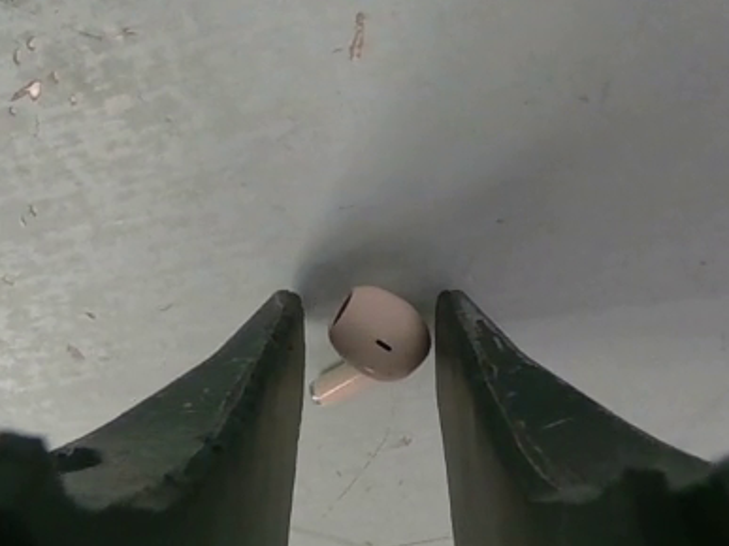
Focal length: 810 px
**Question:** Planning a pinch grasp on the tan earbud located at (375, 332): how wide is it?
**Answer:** About 1.5 centimetres

